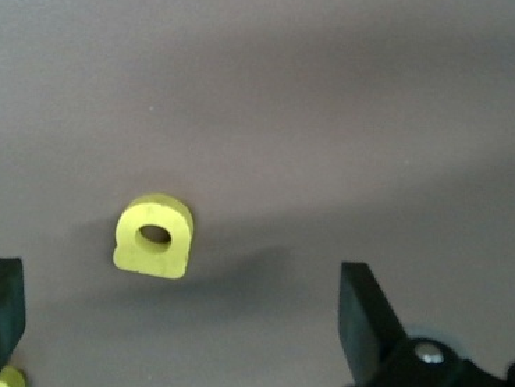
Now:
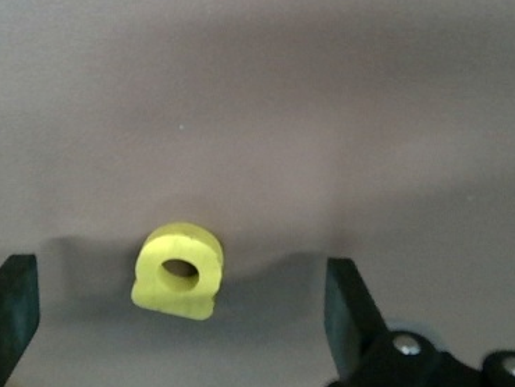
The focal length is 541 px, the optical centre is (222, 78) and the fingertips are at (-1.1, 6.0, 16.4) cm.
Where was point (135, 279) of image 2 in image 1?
[116, 244]
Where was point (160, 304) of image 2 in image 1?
[139, 265]
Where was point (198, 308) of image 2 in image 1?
[172, 268]
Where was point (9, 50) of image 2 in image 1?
out of view
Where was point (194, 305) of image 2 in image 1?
[168, 265]
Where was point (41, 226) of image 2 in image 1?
[32, 201]
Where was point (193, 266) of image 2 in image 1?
[166, 231]
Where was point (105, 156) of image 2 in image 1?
[87, 137]
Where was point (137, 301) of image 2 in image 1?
[117, 263]
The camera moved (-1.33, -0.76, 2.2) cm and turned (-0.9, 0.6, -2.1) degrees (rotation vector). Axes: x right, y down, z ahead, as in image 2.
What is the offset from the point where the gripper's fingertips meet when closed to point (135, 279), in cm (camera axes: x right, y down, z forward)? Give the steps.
Match in image 1: (116, 244)
Lens distortion: small
Without the rotation = (116, 244) rotated by (0.9, -0.6, 2.1) degrees = (105, 231)
Shift in y = 231 - 279 = -48 px
Pixels from centre = 231 - 78 = 153 px
Depth = (focal length * move down - pixels from centre * move ahead) / shift = (541 * (-0.76) - 153 * 2.2) / (-48) = (-411.16 - 336.6) / (-48) = -747.76 / (-48) = 15.6 cm
Right of the camera = (x - centre x) * depth / focal length = (135 - 222) * 15.6 / 541 = -2.5 cm
Down from the camera = (y - centre y) * depth / focal length = (279 - 78) * 15.6 / 541 = 5.8 cm
Offset = (right, down, depth) - fingertips = (-2.5, 5.8, 15.6) - (-1.1, 6.0, 16.4) = (-1.4, -0.2, -0.8) cm
Between the fingers? yes
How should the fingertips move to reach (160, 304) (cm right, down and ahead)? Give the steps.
Match in image 1: (139, 265)
Lens distortion: small
Without the rotation = (139, 265) rotated by (0.9, -0.6, 2.1) degrees = (127, 253)
Shift in y = 253 - 304 = -51 px
Pixels from centre = 253 - 78 = 175 px
Depth = (focal length * move down - pixels from centre * move ahead) / shift = (541 * (-0.76) - 175 * 2.2) / (-51) = (-411.16 - 385) / (-51) = -796.16 / (-51) = 15.6 cm
Right of the camera = (x - centre x) * depth / focal length = (160 - 222) * 15.6 / 541 = -1.8 cm
Down from the camera = (y - centre y) * depth / focal length = (304 - 78) * 15.6 / 541 = 6.5 cm
Offset = (right, down, depth) - fingertips = (-1.8, 6.5, 15.6) - (-1.1, 6.0, 16.4) = (-0.7, 0.5, -0.8) cm
Between the fingers? yes
